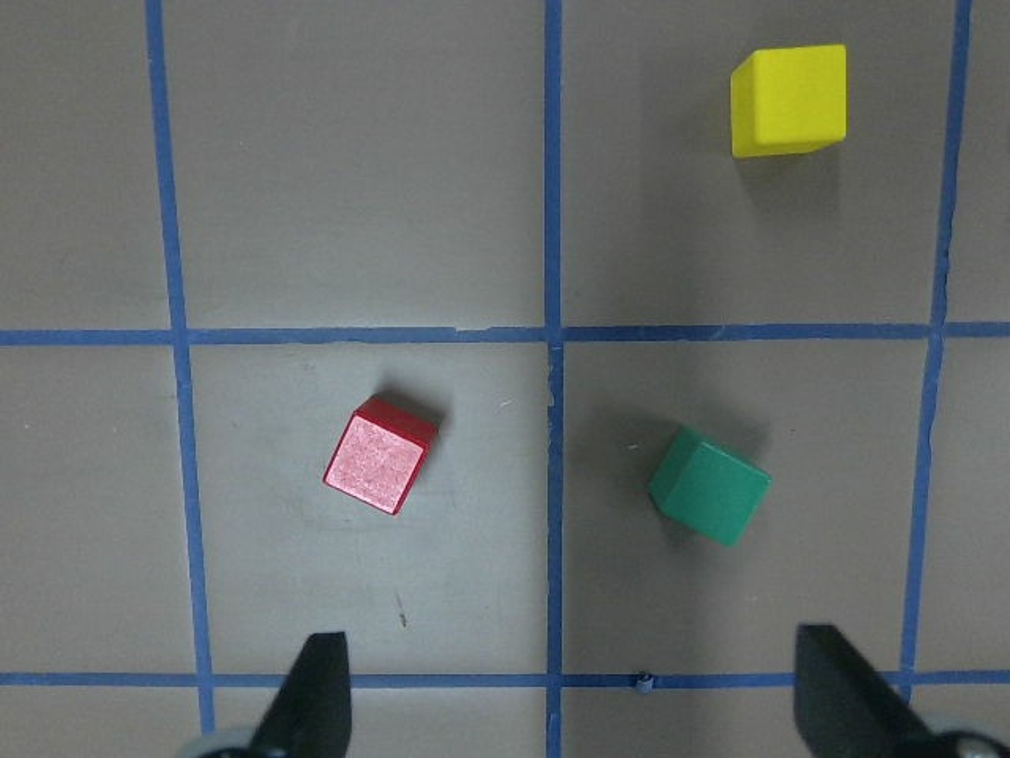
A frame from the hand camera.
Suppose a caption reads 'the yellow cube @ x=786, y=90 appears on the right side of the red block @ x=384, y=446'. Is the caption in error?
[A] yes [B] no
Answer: B
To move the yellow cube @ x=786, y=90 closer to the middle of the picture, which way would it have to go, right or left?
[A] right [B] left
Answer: B
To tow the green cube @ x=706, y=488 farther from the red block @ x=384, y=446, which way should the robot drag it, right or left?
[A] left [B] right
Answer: B
